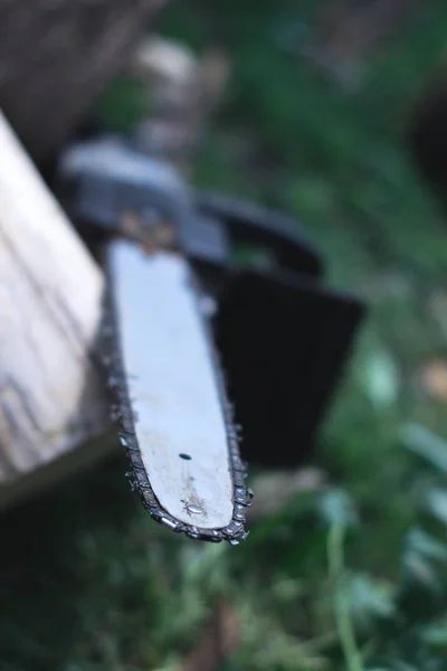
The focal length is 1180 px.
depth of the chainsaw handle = 116.1 centimetres
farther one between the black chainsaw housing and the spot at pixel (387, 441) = The spot at pixel (387, 441)
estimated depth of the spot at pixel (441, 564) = 91.6 centimetres
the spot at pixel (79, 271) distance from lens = 91.3 centimetres
